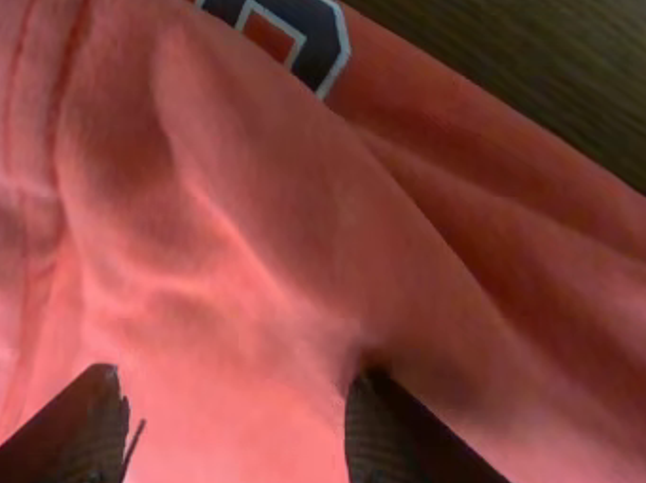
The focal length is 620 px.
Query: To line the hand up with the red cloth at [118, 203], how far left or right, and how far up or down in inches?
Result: left: 0.7 in, up: 1.0 in
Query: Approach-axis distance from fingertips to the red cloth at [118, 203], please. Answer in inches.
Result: roughly 0.6 in
